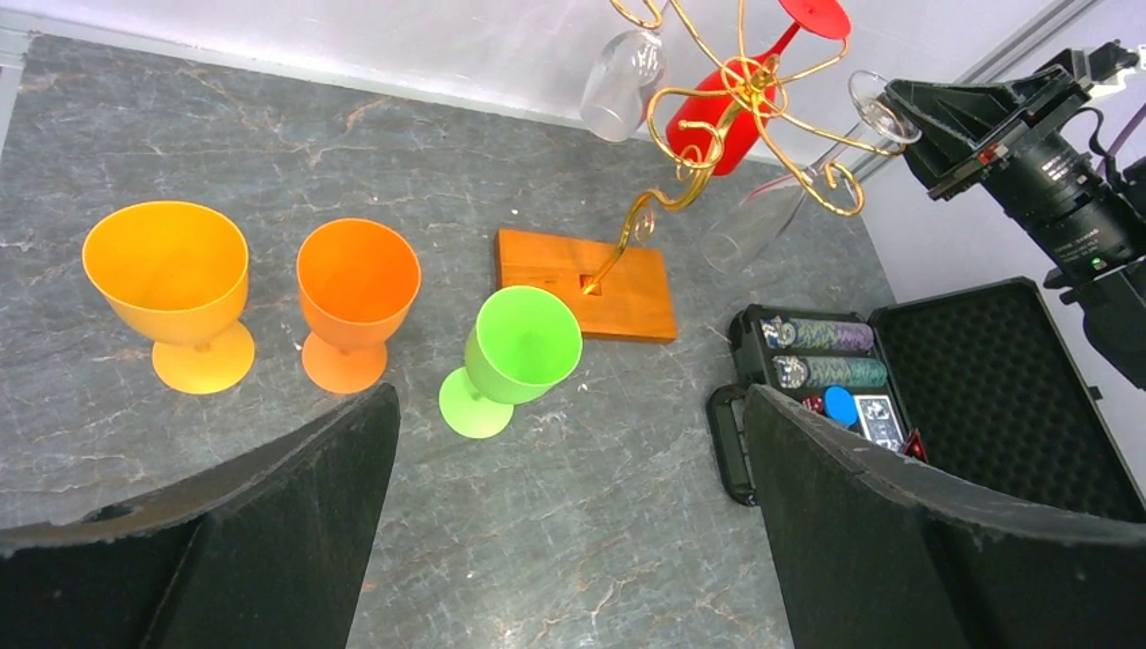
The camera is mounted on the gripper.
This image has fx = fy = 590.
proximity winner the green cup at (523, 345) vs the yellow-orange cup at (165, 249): The yellow-orange cup.
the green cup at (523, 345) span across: 7.2 cm.
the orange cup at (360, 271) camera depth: 45.9 cm.
